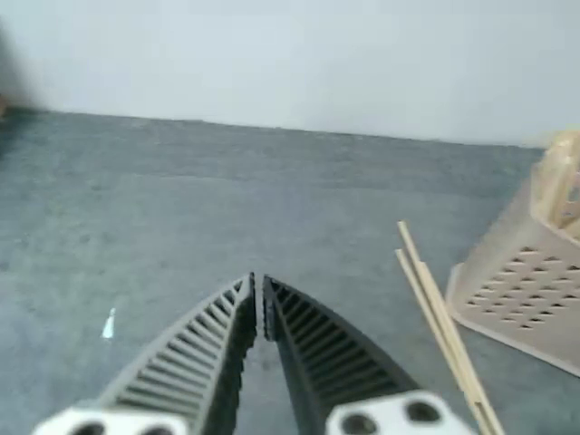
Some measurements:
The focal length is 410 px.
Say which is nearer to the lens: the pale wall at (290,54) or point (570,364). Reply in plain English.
Comparing the pale wall at (290,54) and point (570,364), the smaller distance from the camera belongs to point (570,364).

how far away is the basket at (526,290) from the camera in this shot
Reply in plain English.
Relative to the camera, the basket at (526,290) sits at a depth of 32.8 centimeters.

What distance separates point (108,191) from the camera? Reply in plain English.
Looking through the camera, point (108,191) is about 44.6 centimeters away.

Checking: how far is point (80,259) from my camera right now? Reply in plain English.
From the viewpoint of this photo, point (80,259) is 39.3 centimeters away.

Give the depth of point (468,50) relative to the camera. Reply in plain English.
From where the picture was taken, point (468,50) is about 46.6 centimeters away.

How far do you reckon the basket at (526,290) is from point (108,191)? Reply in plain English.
The Euclidean distance from the basket at (526,290) to point (108,191) measures 41.2 centimeters.

